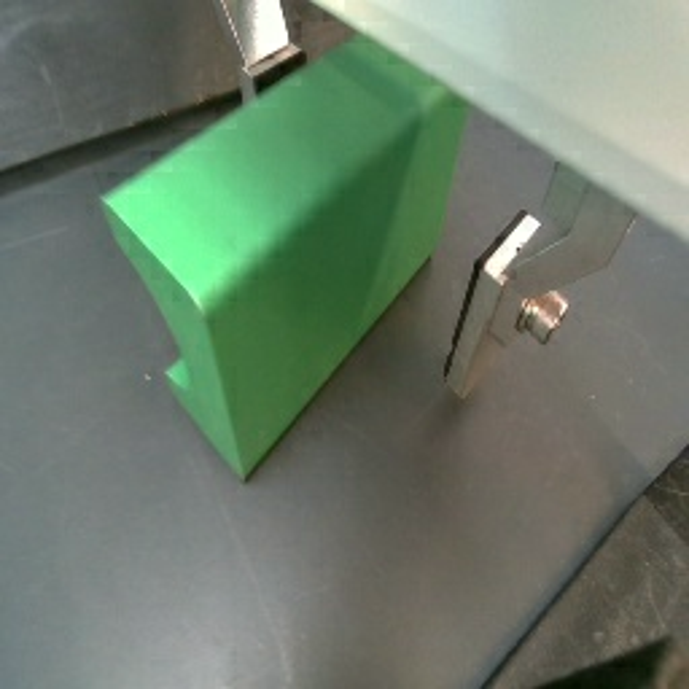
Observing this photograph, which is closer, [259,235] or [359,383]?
[259,235]

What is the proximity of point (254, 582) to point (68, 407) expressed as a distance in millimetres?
74

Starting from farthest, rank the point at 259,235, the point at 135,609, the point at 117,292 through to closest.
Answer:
the point at 117,292
the point at 135,609
the point at 259,235

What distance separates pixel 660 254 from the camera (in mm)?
176

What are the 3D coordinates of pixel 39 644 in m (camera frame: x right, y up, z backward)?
(-0.073, -0.055, -0.102)

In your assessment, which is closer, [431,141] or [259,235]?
[259,235]

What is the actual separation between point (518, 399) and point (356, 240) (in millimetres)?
70

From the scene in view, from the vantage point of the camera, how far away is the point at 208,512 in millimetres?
119

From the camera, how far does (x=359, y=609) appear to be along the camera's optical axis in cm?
10.8

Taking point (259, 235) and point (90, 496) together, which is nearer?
point (259, 235)

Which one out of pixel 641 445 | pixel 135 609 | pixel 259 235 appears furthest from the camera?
pixel 641 445

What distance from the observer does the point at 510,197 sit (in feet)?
0.623

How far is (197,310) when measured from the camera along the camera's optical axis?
79 mm

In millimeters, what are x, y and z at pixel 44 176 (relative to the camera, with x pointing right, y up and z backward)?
(-128, 56, -182)

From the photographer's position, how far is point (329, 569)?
113 millimetres

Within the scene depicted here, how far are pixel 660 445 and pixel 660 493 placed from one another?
0.078 ft

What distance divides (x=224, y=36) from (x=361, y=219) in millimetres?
142

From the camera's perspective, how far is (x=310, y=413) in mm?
135

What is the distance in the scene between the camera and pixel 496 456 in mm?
130

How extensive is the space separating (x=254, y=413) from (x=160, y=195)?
0.045m

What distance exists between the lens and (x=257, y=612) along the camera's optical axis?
0.107m

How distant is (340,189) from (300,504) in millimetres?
66

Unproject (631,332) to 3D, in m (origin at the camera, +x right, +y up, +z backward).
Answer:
(0.110, 0.004, -0.155)
